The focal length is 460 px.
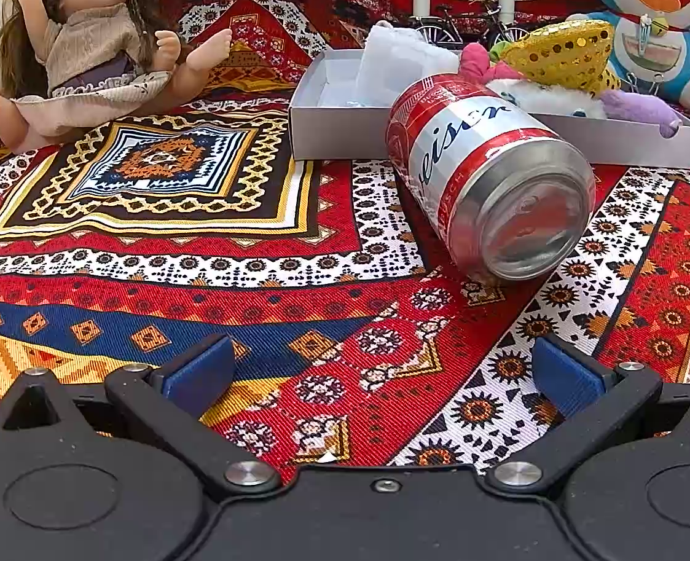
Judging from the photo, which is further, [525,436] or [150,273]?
[150,273]

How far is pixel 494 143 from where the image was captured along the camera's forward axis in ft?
0.495

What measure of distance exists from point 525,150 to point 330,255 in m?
0.099

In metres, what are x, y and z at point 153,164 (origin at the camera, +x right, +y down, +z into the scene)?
(-0.134, -0.076, 0.291)

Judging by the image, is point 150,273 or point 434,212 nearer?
point 434,212

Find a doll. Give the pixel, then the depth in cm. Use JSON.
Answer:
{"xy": [88, 33], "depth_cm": 31.9}

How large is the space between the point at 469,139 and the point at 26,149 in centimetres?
37.8

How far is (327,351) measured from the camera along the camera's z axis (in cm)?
16.4

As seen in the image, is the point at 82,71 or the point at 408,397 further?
the point at 82,71

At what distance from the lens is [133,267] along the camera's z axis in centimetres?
20.5

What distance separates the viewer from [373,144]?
0.901 ft

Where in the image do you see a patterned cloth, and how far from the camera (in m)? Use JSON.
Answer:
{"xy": [144, 242], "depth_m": 0.221}

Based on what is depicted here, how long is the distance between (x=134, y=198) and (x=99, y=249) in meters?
0.052

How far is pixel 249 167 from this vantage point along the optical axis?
283 millimetres

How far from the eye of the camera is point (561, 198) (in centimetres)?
15.2

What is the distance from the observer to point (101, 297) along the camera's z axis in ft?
0.612

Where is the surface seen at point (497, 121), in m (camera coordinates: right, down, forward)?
(0.058, -0.060, 0.161)

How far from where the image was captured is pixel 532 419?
134 millimetres

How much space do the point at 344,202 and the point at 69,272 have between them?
0.492ft
